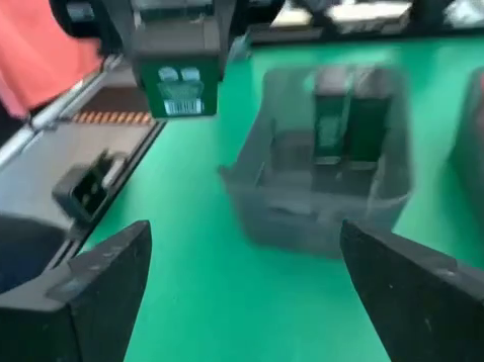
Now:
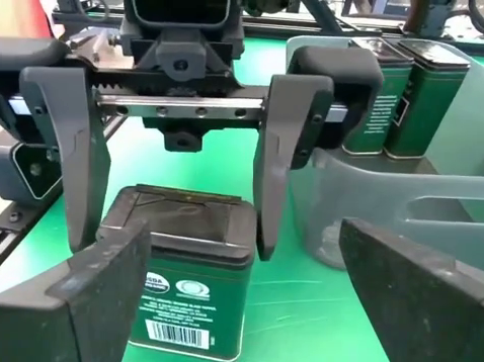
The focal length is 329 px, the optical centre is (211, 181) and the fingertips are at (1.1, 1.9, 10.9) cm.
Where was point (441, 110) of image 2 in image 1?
[378, 128]
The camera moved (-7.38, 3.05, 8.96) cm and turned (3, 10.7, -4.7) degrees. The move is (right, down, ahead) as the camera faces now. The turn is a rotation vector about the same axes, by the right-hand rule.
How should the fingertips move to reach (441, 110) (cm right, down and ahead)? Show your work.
In image 1: (378, 128)
Lens distortion: small
With the camera's turn undone = (378, 128) rotated by (-3, -10.7, 4.7) degrees = (309, 159)
Parallax in x = 309 - 441 = -132 px
Pixels from centre = 309 - 211 = 98 px
Depth = (focal length * move right - pixels from centre * move ahead) / parallax = (329 * (-7.38) - 98 * 8.96) / (-132) = (-2428.02 - 878.08) / (-132) = -3306.1 / (-132) = 25.0 cm
Right of the camera ≈ 17.8 cm
Down from the camera ≈ -5.5 cm
Offset = (right, down, depth) - fingertips = (17.8, -5.5, 25.0) - (1.1, 1.9, 10.9) = (16.7, -7.4, 14.1) cm
Between the fingers? no
